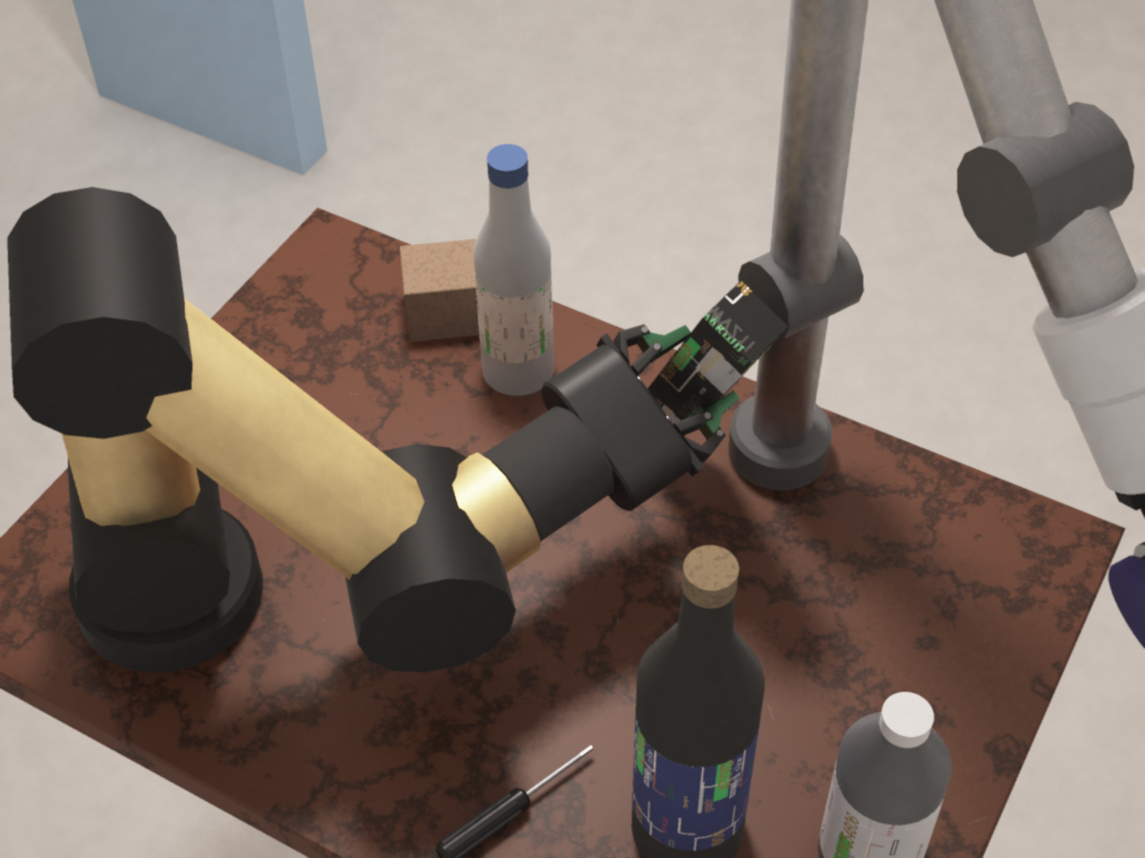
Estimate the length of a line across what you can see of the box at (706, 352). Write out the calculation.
Real size ≈ 4.5 cm
Edge pixels: (688, 335), (737, 380)
Apparent size = sqrt((737 - 688)^2 + (380 - 335)^2) = 67 px
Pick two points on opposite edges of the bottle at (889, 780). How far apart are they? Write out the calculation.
Real size ≈ 6.6 cm
Edge pixels: (835, 768), (945, 793)
Apparent size = sqrt((945 - 835)^2 + (793 - 768)^2) = 113 px
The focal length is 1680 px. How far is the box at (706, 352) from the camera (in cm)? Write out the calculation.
Distance from the camera = focal length * real size / apparent size = 1680 * 4.5 / 67 = 112.8 cm
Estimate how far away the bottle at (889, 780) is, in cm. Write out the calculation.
Distance from the camera = focal length * real size / apparent size = 1680 * 6.6 / 113 = 98.1 cm
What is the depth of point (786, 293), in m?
1.16
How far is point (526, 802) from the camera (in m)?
1.14
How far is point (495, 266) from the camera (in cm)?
128.3
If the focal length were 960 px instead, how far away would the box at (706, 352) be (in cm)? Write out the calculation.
Distance from the camera = focal length * real size / apparent size = 960 * 4.5 / 67 = 64.5 cm
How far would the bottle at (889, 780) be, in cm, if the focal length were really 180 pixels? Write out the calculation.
Distance from the camera = focal length * real size / apparent size = 180 * 6.6 / 113 = 10.5 cm
